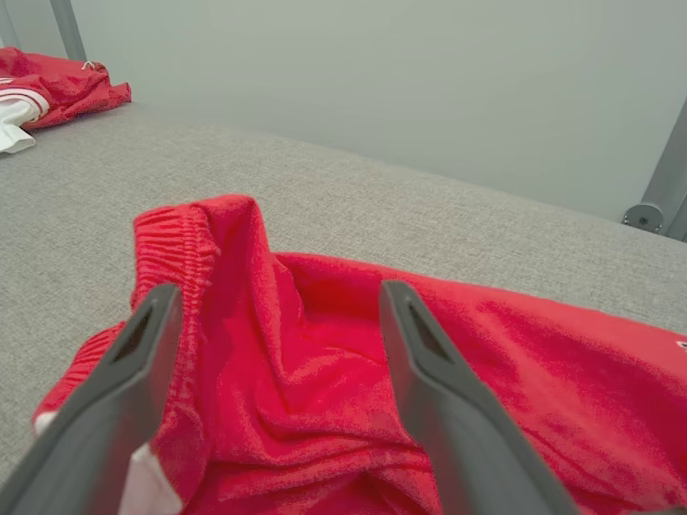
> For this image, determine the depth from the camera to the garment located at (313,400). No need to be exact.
Approx. 15 cm
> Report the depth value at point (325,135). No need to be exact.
Approx. 73 cm
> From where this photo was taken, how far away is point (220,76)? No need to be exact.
Approx. 77 cm
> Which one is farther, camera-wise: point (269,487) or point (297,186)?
Point (297,186)
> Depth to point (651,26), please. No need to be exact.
Approx. 49 cm
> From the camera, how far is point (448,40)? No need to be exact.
Approx. 58 cm
